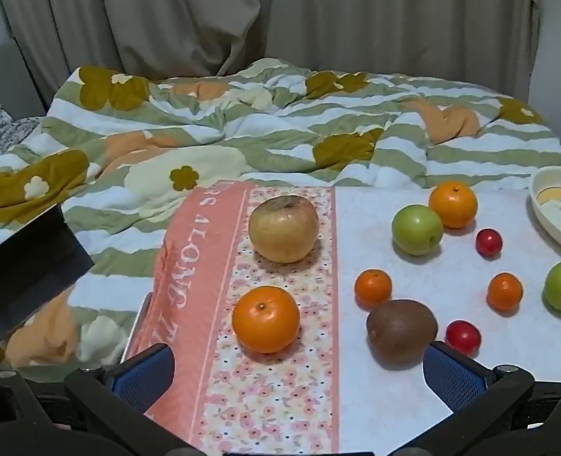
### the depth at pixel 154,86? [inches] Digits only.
42.7

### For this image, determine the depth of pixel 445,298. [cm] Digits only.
35.5

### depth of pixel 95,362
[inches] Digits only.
24.7

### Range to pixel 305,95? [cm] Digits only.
121.7

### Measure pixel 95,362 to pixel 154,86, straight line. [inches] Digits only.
32.0

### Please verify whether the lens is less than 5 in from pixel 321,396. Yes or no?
no

